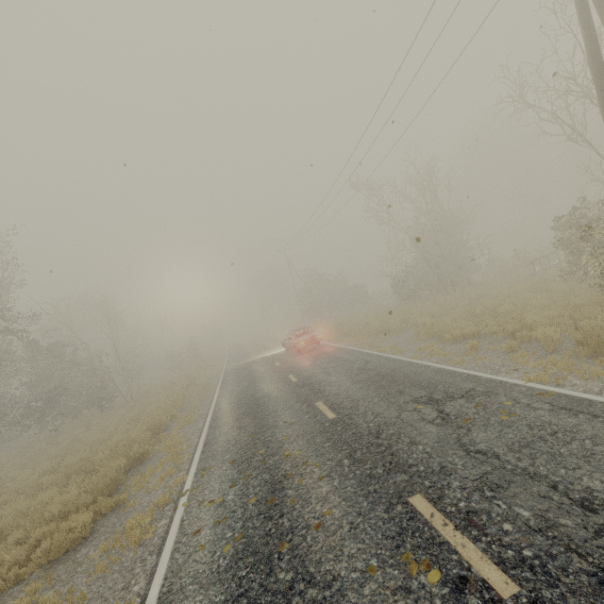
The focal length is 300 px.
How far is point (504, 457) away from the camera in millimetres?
4191

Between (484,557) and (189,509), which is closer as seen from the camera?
(484,557)

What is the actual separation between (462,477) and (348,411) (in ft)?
11.9

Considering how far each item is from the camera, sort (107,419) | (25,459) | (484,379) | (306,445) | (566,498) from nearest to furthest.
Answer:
1. (566,498)
2. (306,445)
3. (484,379)
4. (25,459)
5. (107,419)

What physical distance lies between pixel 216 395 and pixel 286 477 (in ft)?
35.1

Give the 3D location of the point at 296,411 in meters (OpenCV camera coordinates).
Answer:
(-0.15, 3.18, 8.80)

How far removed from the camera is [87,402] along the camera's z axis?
2202cm

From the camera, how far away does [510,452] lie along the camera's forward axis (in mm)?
4254

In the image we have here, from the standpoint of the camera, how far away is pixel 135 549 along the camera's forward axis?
5309mm

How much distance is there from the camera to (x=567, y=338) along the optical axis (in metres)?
8.14

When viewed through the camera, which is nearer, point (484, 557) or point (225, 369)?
point (484, 557)

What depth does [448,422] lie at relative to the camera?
554 cm

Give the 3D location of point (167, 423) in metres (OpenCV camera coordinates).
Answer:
(-5.64, 5.08, 12.66)

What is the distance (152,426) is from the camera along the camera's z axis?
12516mm

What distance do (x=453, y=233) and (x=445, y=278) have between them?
3.60 meters

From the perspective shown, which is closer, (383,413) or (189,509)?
(189,509)

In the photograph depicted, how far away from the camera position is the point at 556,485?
137 inches

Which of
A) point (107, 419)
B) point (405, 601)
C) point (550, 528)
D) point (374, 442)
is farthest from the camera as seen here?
point (107, 419)

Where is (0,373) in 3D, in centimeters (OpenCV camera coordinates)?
(-1878, 444, 1881)

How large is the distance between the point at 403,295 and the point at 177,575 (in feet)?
80.8

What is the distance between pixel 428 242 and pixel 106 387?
91.3ft
